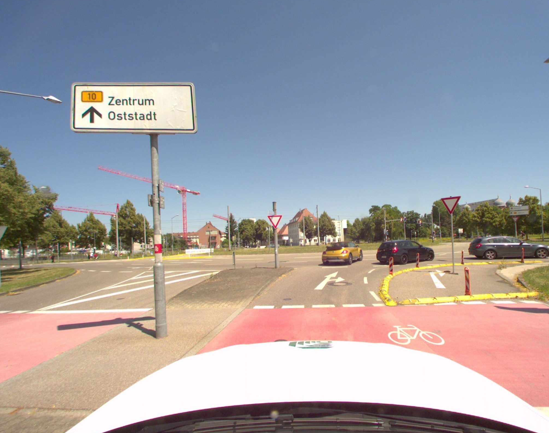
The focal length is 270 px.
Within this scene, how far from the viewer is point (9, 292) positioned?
42.0 feet

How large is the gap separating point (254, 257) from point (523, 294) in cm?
2249

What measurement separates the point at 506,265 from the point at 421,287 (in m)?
7.75

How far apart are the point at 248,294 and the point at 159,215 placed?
3.72m

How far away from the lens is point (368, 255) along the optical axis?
21687mm

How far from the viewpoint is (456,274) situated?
9634 mm

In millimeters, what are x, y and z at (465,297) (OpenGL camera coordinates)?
(4658, -1937, -5822)

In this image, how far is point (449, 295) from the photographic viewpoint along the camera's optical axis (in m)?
5.88

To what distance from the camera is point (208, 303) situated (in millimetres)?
6822

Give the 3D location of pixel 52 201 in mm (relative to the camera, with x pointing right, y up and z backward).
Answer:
(-20082, 1223, -27432)

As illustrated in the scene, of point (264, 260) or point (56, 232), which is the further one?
point (56, 232)

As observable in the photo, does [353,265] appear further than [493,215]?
No

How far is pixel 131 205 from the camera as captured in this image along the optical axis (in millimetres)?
77713

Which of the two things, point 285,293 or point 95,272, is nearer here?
point 285,293

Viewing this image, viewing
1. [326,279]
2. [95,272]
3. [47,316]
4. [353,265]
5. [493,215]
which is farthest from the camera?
[493,215]

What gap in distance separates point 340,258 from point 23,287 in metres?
15.7

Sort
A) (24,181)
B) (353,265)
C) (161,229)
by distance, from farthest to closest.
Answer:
1. (24,181)
2. (353,265)
3. (161,229)

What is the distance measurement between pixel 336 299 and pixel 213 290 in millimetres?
3833

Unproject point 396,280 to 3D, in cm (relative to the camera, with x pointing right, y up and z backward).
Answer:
(446, -229, -903)

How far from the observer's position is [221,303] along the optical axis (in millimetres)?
6767

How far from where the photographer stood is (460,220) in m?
71.9

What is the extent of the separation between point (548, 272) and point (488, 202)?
213ft

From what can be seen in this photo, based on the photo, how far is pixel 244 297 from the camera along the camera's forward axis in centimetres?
707
